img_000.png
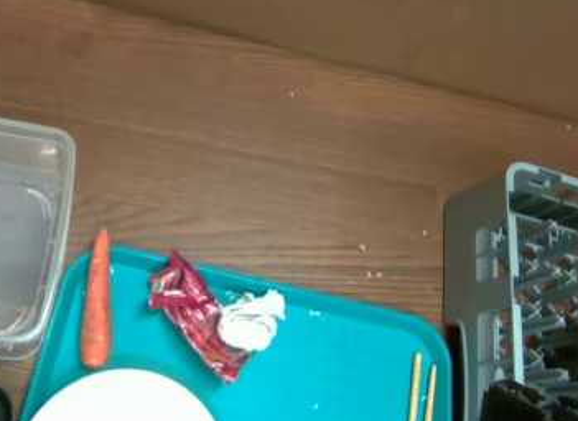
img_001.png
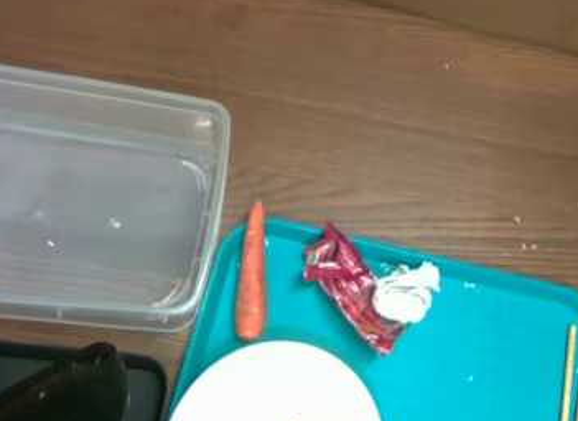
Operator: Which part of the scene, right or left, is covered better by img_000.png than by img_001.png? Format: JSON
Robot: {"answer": "right"}
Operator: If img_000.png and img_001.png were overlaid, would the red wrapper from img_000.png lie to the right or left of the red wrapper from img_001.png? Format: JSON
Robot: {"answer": "left"}
